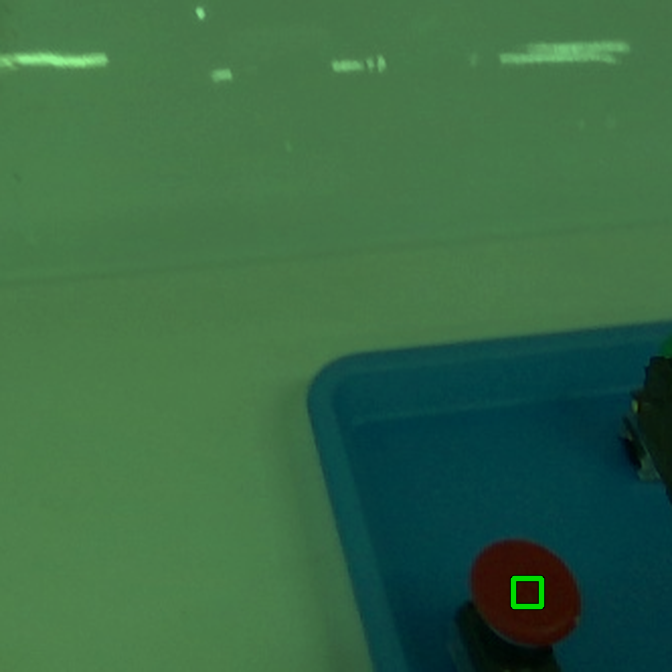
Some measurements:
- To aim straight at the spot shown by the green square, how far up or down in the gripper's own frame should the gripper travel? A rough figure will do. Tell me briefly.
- 19 cm down in the wrist view.
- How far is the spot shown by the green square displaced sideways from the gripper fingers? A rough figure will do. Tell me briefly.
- Around 9 cm right.
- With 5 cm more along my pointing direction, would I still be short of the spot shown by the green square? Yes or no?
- Yes.
